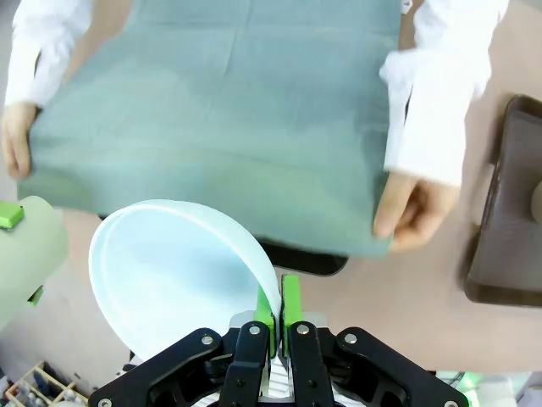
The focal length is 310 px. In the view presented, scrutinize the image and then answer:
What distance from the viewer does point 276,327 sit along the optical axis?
0.388ft

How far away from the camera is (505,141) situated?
301 mm

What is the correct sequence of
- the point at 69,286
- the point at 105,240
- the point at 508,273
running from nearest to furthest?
the point at 105,240 < the point at 508,273 < the point at 69,286

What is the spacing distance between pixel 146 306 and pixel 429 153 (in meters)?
0.234

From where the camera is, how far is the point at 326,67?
329mm

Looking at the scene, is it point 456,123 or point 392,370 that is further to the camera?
point 456,123

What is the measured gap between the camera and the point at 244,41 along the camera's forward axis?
13.46 inches

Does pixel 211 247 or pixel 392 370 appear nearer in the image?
pixel 392 370

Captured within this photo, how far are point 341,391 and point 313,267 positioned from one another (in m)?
0.299

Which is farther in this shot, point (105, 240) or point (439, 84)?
point (439, 84)

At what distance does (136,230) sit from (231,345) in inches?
3.44

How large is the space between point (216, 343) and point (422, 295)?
0.387m

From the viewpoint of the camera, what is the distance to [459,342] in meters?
0.400

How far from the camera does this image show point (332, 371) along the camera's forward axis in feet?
0.322

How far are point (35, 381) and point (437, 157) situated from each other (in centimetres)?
370.1

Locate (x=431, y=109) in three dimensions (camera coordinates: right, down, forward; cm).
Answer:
(12.8, -8.0, 21.5)

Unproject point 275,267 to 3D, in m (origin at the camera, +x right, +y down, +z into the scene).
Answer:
(0.005, 0.079, 0.420)

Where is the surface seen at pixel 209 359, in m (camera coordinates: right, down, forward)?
(-0.021, 0.050, 0.094)

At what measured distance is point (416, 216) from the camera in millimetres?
258

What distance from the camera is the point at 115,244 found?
0.155 meters

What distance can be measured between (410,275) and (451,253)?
0.067 m

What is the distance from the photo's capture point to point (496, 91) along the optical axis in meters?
0.302

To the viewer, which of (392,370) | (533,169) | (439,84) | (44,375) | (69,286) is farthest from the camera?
(44,375)
